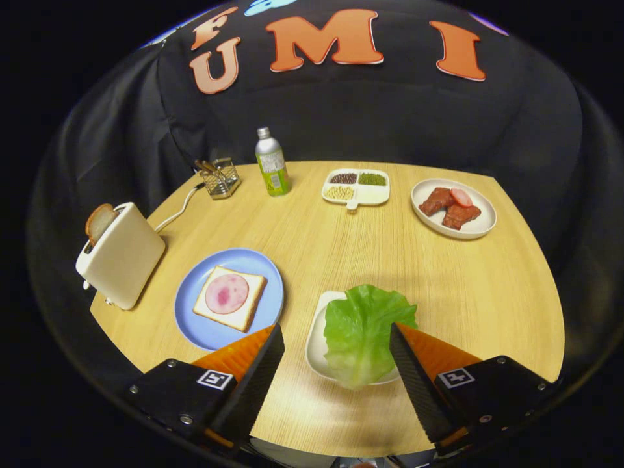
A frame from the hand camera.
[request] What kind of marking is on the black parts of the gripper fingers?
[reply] Black-and-white square markers
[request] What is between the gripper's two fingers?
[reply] A green lettuce leaf
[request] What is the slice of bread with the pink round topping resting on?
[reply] It is resting on a blue plate.
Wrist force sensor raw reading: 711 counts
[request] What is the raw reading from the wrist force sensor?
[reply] 711 counts
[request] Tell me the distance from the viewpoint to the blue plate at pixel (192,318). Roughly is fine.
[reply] 29 centimetres
